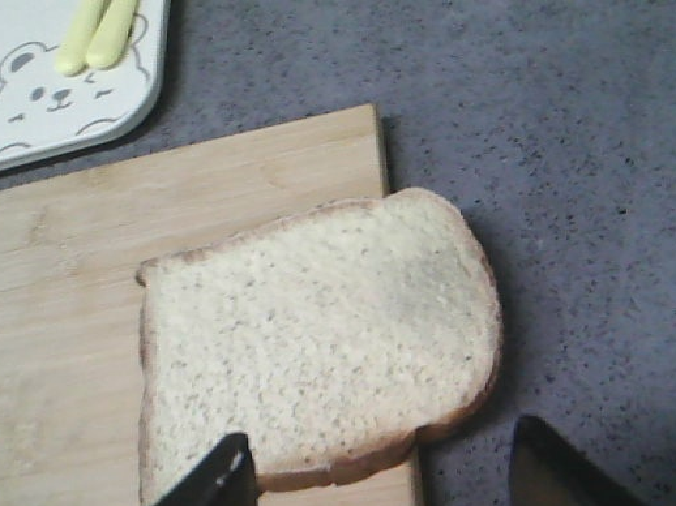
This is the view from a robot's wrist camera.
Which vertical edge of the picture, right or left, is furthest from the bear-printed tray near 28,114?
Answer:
right
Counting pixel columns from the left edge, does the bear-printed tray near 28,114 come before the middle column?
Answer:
yes
